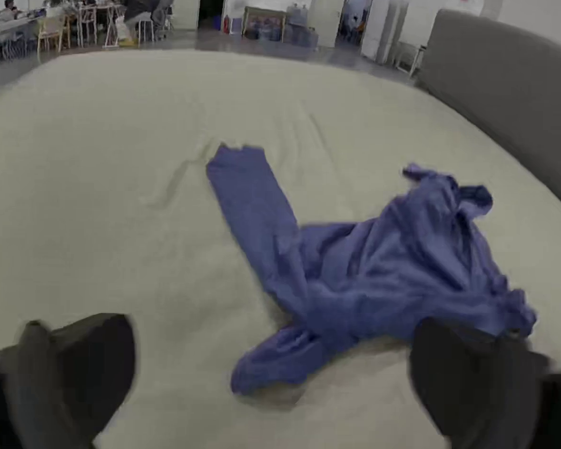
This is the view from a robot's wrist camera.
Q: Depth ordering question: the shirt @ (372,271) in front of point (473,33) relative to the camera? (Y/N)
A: Y.
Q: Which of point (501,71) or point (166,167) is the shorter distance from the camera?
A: Point (166,167).
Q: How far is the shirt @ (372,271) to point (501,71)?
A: Approximately 114.7 cm.
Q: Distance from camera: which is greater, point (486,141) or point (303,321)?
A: Point (486,141).
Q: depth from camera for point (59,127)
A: Approximately 40.9 cm.
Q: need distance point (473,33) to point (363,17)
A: Approximately 724.8 cm.
